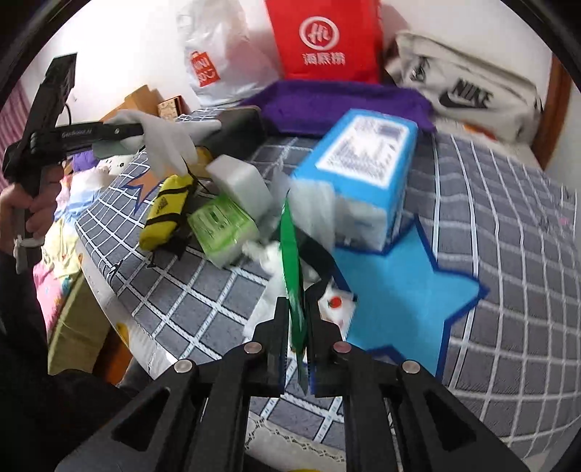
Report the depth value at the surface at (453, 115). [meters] 0.307 m
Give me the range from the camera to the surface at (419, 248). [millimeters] 188 mm
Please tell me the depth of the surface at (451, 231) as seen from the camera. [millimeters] 186 mm
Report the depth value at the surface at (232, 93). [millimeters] 448 mm
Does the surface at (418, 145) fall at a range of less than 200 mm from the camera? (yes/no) no
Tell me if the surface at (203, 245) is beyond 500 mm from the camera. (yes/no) no
